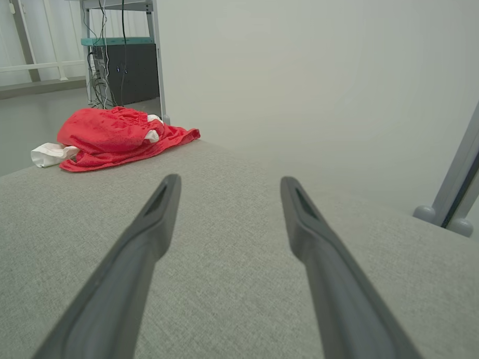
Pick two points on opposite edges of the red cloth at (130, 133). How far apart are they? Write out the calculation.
Actual size ≈ 24.0 cm
Endpoints: (61, 142), (179, 127)
Size in pixels = √((179 - 61)² + (142 - 127)²) = 119 px
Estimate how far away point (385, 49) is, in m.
0.526
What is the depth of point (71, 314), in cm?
5.6
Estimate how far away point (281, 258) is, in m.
0.256
